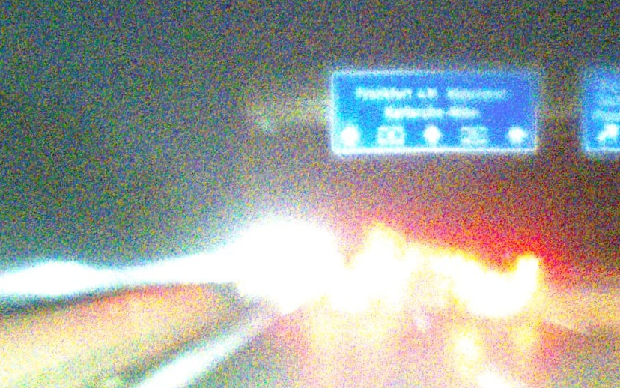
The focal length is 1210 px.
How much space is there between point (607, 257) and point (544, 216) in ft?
10.9

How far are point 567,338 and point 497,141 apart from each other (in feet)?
29.7

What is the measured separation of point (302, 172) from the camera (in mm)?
54029

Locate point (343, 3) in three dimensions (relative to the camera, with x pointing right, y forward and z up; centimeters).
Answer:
(149, 5363, 796)

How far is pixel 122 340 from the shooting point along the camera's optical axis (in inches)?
678

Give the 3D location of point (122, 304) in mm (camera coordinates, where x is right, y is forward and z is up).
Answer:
(-2744, 17870, -1546)

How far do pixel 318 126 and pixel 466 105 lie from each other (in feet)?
21.8

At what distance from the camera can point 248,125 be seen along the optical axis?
54.4m

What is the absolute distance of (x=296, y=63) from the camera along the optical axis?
54163mm

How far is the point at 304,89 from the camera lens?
54.0m

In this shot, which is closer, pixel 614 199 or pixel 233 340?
pixel 233 340

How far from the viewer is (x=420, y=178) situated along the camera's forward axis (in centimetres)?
5395

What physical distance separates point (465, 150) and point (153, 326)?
34975 mm

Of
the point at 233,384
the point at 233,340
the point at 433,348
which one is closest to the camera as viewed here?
the point at 233,384

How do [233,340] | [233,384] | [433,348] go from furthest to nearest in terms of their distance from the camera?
1. [433,348]
2. [233,340]
3. [233,384]

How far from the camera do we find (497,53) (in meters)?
53.8

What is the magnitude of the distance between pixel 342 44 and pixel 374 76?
1.93m

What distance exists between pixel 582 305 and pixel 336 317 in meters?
27.0

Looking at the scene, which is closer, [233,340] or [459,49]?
[233,340]

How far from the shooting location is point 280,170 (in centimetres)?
5406

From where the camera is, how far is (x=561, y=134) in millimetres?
53902

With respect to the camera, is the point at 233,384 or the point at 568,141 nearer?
the point at 233,384

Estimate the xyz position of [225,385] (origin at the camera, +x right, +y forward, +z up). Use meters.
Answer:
(-0.99, 14.09, -2.12)
